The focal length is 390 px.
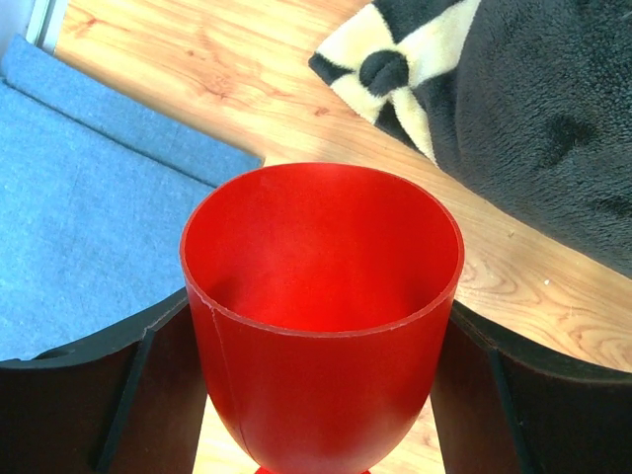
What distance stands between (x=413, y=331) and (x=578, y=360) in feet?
0.110

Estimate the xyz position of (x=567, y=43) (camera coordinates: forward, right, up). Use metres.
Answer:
(0.121, 0.078, 0.063)

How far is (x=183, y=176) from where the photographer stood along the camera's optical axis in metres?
0.236

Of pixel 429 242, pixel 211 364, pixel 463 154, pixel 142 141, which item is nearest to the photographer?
pixel 211 364

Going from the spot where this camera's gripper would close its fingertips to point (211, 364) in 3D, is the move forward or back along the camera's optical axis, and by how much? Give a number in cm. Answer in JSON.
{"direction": "back", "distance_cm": 5.1}

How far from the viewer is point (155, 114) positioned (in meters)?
0.238

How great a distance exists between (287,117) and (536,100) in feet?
0.498

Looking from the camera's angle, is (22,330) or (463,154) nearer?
(463,154)

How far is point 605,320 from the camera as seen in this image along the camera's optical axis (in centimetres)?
25.8

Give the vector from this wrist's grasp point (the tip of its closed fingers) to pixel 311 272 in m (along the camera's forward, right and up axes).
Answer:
(0.004, -0.003, 0.006)

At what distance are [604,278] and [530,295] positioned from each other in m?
0.049

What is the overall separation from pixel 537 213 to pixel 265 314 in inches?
4.93

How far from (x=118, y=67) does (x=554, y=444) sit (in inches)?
11.55

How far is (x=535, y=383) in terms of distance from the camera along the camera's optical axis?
65 millimetres

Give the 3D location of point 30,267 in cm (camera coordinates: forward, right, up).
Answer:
(25.7, -19.7, -1.8)

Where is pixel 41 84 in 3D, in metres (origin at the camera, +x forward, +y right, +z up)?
(0.240, -0.177, 0.099)

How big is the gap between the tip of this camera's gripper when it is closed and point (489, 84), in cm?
10.9

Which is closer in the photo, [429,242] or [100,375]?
[100,375]

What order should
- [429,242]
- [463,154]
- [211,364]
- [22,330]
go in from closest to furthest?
[211,364] → [429,242] → [463,154] → [22,330]

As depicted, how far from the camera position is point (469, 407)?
9.4 centimetres

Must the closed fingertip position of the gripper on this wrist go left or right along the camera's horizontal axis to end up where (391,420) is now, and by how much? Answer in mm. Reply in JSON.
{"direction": "right", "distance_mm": 19}

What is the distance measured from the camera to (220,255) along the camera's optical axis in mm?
128

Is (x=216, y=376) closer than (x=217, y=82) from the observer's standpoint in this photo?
Yes

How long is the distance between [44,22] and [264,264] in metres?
0.243

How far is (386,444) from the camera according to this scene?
108 millimetres

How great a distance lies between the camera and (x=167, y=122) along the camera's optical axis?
239mm

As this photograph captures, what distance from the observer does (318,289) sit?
0.515 feet
